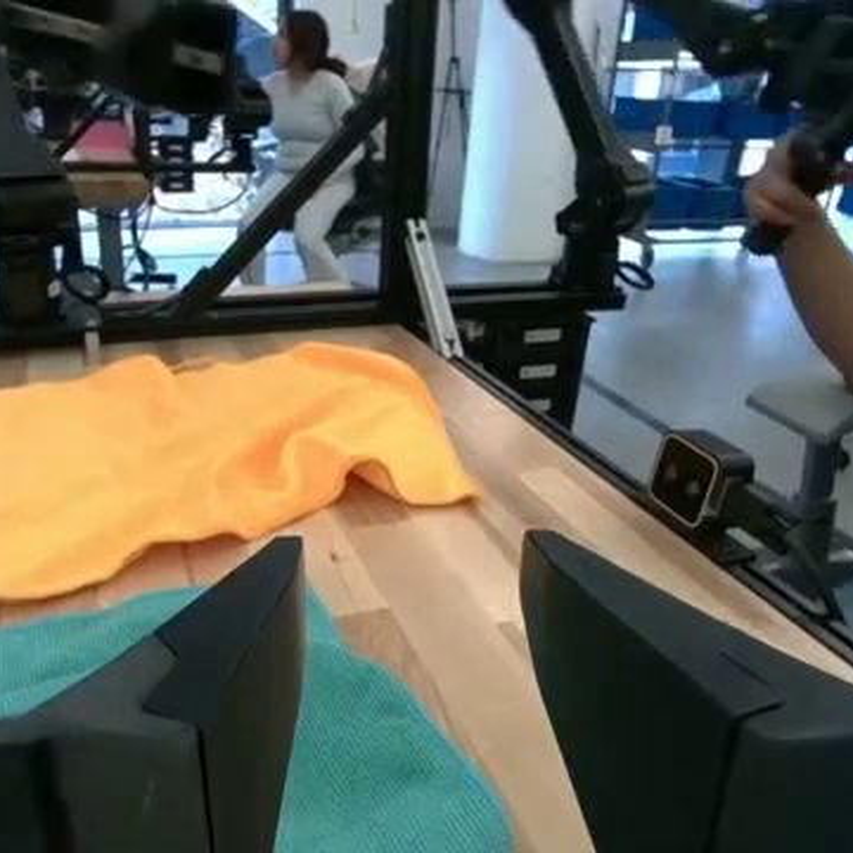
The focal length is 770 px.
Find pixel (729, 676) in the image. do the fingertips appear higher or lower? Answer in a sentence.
In the image, the fingertips appear higher than pixel (729, 676).
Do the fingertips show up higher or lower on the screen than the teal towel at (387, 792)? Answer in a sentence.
The fingertips are higher in the picture.
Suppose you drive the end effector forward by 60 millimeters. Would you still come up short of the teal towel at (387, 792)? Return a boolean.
true
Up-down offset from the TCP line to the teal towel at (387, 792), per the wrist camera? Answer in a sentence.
Offset is 153 millimeters down.
